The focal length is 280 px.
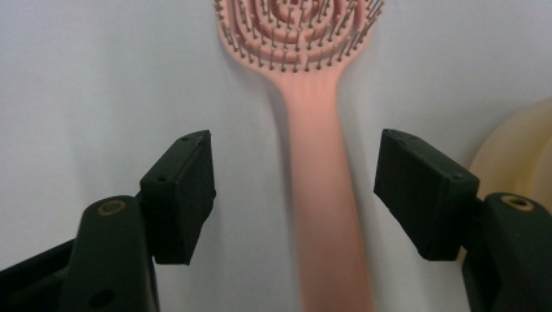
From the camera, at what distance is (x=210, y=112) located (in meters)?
0.138

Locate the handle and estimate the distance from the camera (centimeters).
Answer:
(318, 195), 11.0 centimeters

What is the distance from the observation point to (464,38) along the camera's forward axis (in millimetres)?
139

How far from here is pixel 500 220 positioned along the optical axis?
0.063m

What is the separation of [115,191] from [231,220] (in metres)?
0.058

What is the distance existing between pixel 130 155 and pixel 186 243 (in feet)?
0.269

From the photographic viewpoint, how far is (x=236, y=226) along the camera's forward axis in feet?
0.442

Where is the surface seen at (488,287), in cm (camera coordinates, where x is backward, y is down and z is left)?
(-6.2, 2.9, -4.7)

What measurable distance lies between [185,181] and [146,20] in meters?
0.108

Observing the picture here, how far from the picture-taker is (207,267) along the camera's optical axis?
0.134 metres

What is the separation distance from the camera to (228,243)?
0.441 ft

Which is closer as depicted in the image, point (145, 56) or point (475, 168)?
point (475, 168)

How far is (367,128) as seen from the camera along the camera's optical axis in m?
0.137

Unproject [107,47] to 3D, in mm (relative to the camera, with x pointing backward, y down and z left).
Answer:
(-140, -54, 84)

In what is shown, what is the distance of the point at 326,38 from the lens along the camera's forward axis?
0.398 ft

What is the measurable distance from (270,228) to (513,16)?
0.158m
